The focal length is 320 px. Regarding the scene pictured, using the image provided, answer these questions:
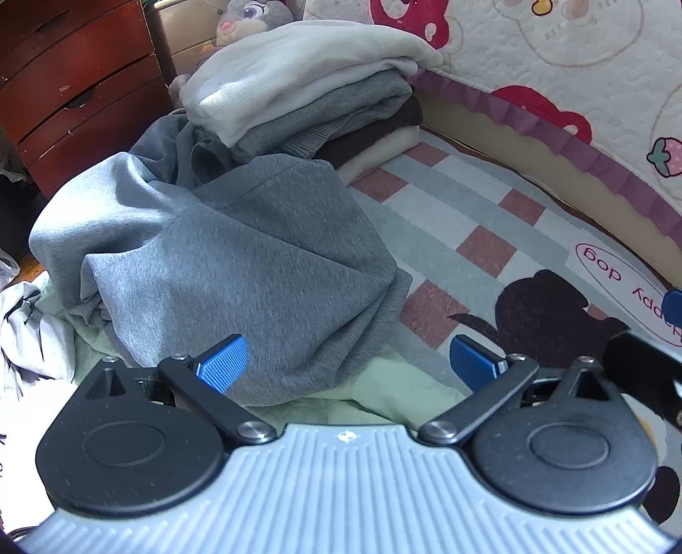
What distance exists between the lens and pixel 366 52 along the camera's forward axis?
0.306m

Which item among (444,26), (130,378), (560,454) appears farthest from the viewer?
(444,26)

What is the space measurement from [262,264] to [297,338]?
76mm

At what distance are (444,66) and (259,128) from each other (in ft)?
0.961

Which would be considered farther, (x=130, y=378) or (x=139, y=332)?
(x=139, y=332)

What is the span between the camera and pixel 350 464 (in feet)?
0.172

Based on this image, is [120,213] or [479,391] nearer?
[479,391]

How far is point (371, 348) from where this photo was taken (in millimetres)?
284

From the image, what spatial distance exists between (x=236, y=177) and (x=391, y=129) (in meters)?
0.229

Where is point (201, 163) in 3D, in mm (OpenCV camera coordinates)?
(-181, -144, 362)

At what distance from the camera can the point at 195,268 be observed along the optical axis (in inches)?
10.94

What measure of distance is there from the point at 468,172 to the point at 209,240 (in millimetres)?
370

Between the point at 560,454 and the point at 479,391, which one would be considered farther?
the point at 479,391

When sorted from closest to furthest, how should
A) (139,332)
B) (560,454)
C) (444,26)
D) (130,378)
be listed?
(560,454)
(130,378)
(139,332)
(444,26)

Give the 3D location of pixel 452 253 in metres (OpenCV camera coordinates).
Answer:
(0.125, -0.026, 0.348)

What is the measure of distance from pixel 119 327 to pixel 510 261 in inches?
16.81

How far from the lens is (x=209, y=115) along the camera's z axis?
29.4cm

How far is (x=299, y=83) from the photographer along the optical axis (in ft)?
0.983

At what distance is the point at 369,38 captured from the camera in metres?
0.297

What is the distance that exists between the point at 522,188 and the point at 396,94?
231 mm

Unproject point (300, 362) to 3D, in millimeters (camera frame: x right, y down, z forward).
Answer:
(-35, 73, 260)

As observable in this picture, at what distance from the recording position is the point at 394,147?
0.444 metres

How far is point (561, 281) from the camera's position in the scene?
0.313 meters
